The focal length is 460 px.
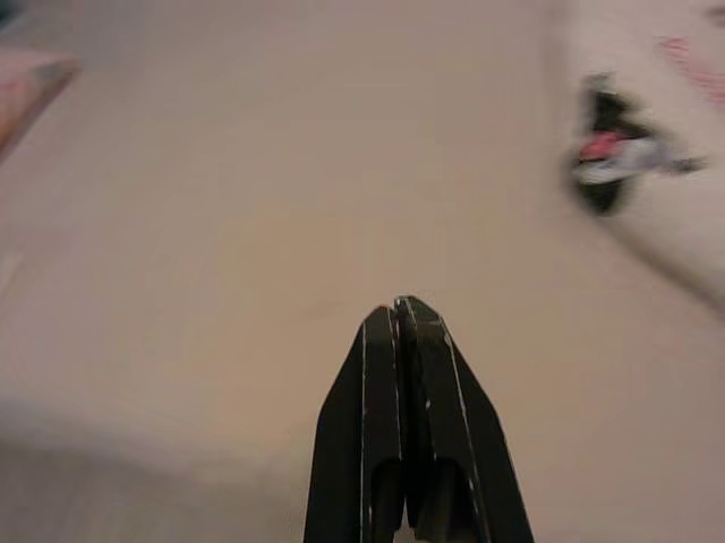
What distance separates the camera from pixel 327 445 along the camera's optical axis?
0.071m

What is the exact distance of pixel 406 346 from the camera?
0.282ft

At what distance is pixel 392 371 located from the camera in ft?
0.260

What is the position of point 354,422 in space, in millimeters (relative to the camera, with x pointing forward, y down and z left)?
(73, 23, 2)

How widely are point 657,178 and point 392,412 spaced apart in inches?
18.77

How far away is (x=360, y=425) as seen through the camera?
0.071 metres

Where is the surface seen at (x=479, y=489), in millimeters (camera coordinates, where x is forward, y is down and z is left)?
(63, 29, -15)

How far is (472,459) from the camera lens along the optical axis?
6.5cm

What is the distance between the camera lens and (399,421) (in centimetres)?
7.2

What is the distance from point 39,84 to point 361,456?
3.158 ft

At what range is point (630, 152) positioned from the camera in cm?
47.2

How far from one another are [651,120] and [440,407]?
1.740ft

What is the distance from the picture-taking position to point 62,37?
876 millimetres

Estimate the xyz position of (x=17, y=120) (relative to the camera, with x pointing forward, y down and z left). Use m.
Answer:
(0.760, -0.245, 0.560)

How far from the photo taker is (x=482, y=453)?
67mm

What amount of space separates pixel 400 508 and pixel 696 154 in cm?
50.4
